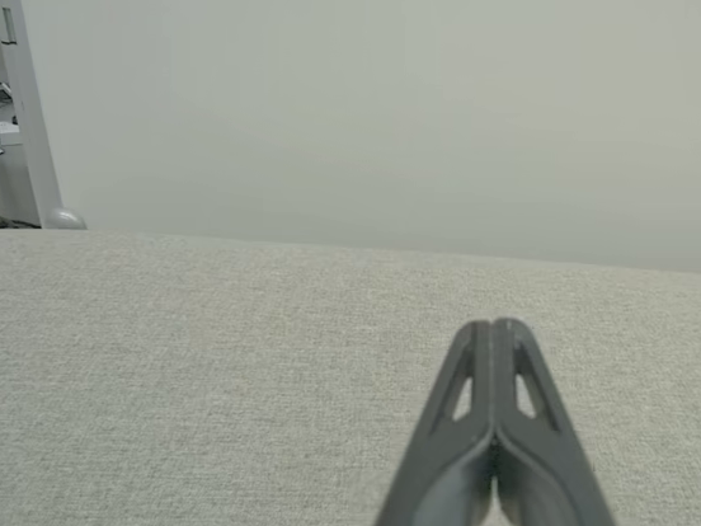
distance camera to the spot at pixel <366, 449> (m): 0.275
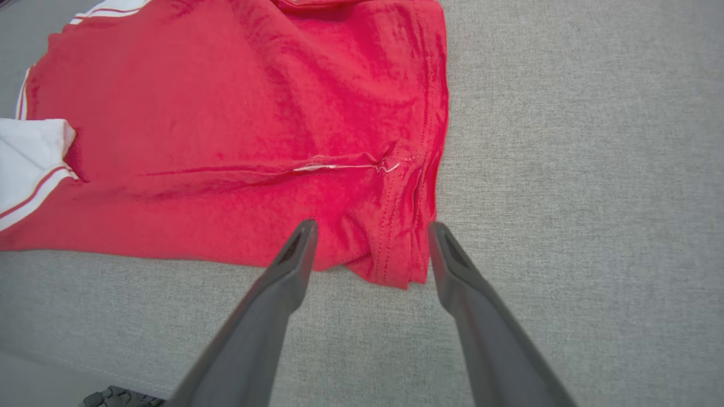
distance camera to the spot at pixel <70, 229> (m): 0.216
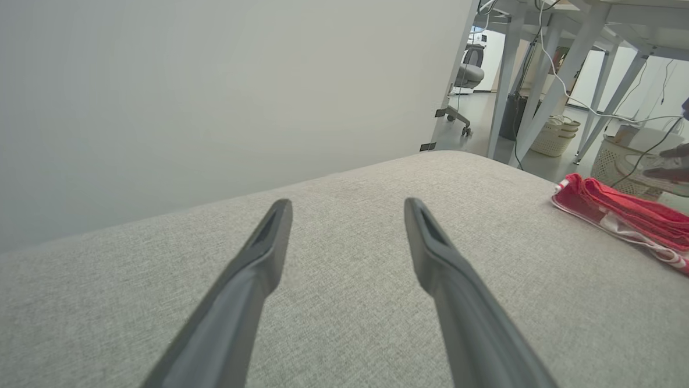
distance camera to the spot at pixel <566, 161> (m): 1.527
